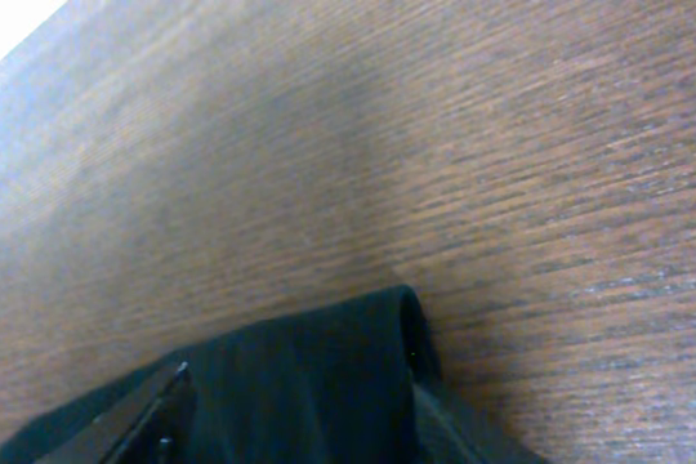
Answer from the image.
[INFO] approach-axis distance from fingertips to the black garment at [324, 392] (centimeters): 1
